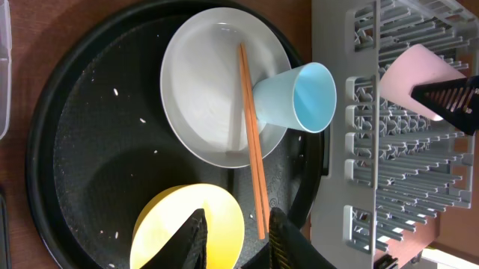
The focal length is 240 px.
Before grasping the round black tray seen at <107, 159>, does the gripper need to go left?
Yep

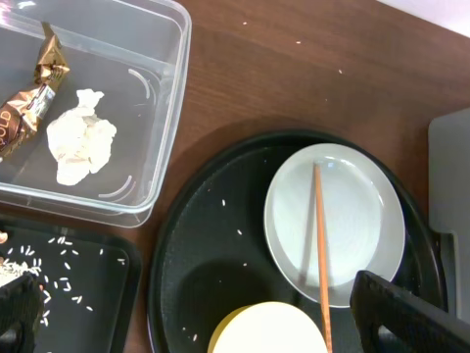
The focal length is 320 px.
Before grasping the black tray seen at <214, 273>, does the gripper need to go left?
Nope

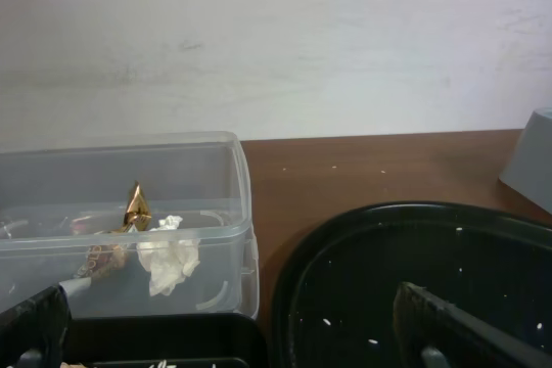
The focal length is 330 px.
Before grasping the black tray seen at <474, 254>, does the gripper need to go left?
Nope

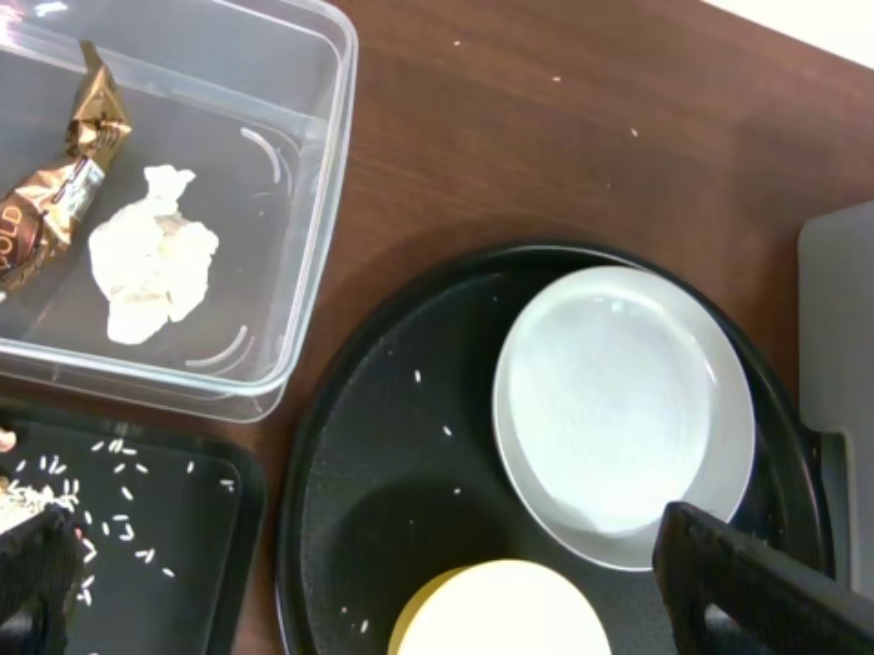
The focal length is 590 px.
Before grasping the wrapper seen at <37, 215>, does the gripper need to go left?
Yep

